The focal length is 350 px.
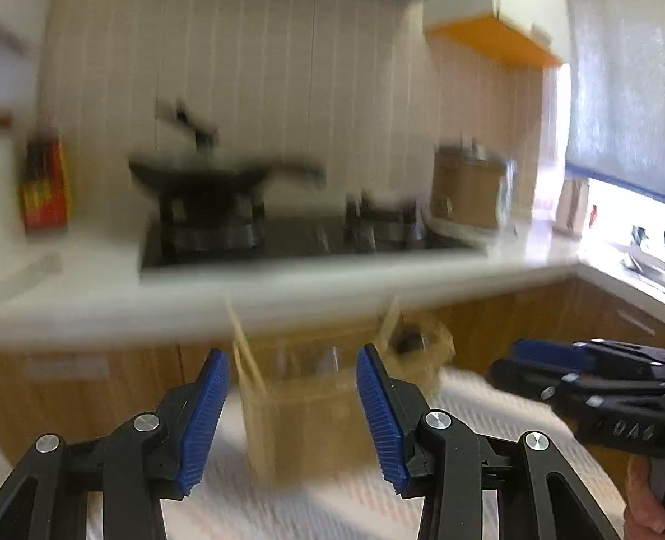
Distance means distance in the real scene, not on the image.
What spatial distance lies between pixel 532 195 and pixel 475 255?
844mm

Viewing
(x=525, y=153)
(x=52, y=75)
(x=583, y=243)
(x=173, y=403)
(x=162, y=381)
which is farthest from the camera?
(x=525, y=153)

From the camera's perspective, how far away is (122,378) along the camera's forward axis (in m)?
0.404

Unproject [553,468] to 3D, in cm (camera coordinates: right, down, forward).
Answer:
(5.1, 4.4, 5.6)

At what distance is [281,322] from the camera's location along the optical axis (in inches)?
18.36

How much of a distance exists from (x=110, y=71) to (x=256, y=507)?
1008 millimetres

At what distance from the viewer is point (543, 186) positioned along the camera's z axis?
4.218 feet

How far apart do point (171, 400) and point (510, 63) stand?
1.642 meters

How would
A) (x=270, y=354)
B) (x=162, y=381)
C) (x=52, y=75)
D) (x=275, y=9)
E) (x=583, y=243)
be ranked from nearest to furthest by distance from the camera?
1. (x=270, y=354)
2. (x=162, y=381)
3. (x=52, y=75)
4. (x=275, y=9)
5. (x=583, y=243)

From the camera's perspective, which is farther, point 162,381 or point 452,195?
point 452,195

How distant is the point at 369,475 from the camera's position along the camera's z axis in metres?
0.310

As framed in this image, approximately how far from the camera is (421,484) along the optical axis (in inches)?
2.47

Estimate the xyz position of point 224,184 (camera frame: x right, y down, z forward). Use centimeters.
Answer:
(-18.2, -14.7, 55.6)

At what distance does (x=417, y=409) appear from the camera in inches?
3.35

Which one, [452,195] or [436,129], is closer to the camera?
[452,195]

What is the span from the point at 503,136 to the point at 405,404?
161.8 centimetres

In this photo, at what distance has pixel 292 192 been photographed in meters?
1.031

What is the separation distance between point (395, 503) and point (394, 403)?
27.6 centimetres

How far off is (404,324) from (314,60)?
0.902m

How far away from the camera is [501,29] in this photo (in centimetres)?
83.5

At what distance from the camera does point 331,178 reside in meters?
1.072

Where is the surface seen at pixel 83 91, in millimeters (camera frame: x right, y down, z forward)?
(-651, -490, 654)

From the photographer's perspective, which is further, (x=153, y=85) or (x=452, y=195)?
(x=452, y=195)
